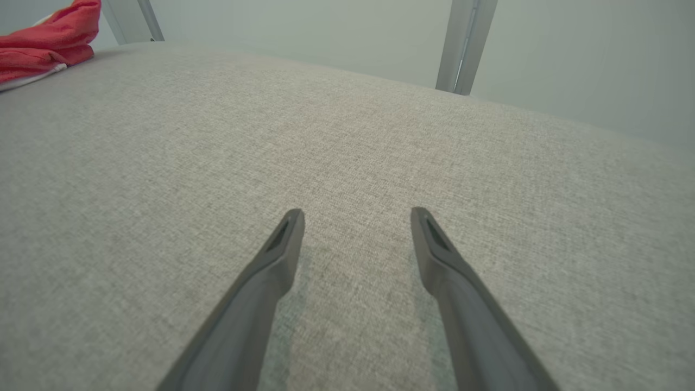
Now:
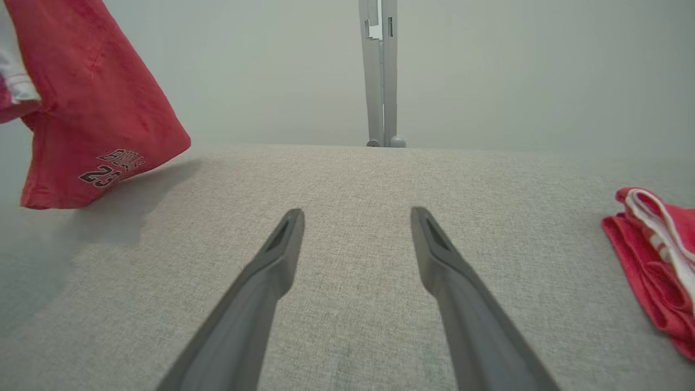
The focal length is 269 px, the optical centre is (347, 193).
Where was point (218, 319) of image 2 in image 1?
on the gripper
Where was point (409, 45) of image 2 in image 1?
out of view
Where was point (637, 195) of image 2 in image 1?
out of view
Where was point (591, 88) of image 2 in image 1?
out of view
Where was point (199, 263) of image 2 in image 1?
[160, 184]
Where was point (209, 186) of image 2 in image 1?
[219, 91]
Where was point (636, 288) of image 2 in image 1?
out of view
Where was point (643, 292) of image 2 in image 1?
out of view
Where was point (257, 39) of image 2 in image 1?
out of view
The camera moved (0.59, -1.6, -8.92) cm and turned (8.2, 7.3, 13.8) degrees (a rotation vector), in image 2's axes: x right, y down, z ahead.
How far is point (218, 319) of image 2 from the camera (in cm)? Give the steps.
Match in image 1: it moves with the camera, so can't triangulate
Depth by eye: about 6.5 cm
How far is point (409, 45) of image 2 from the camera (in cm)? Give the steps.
Match in image 1: out of view, so can't triangulate
Depth by eye: about 53.1 cm
